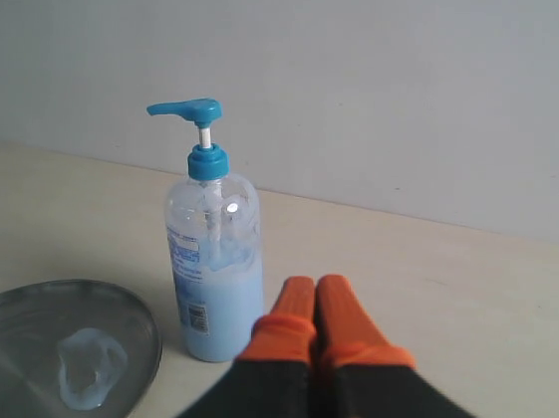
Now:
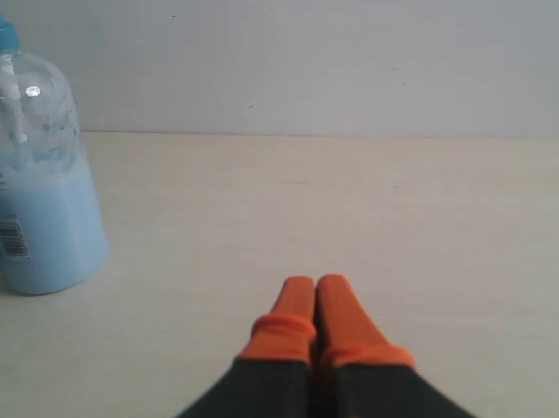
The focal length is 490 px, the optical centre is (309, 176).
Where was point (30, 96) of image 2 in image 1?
[230, 212]
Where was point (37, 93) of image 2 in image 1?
[235, 209]
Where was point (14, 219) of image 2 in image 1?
[202, 305]
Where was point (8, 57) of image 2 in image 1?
[219, 181]
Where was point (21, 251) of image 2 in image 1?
[203, 328]
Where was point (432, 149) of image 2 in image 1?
out of view
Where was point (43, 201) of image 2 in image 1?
[225, 294]
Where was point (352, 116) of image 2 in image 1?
[497, 216]
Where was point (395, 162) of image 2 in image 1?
[537, 276]
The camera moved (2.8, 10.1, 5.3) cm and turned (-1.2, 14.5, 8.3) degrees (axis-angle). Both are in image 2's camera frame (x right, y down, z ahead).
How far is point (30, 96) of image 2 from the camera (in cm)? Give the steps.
Same point in image 1: (230, 212)
Lens distortion: small
Corrected for the turn = (230, 212) rotated by (1.2, -14.5, -8.3) degrees = (101, 225)
Shift in y = 225 - 96 = 129 px
Pixels from centre = 225 - 176 = 49 px
Depth = (focal length * move down - pixels from centre * move ahead) / shift = (490 * 10.1 - 49 * 5.3) / 129 = (4949 - 259.7) / 129 = 4689.3 / 129 = 36.4 cm
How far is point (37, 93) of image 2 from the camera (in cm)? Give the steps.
Same point in image 1: (235, 209)
Lens distortion: small
Corrected for the turn = (235, 209) rotated by (1.2, -14.5, -8.3) degrees = (106, 221)
Shift in y = 221 - 93 = 128 px
Pixels from centre = 221 - 176 = 45 px
Depth = (focal length * move down - pixels from centre * move ahead) / shift = (490 * 10.1 - 45 * 5.3) / 128 = (4949 - 238.5) / 128 = 4710.5 / 128 = 36.8 cm
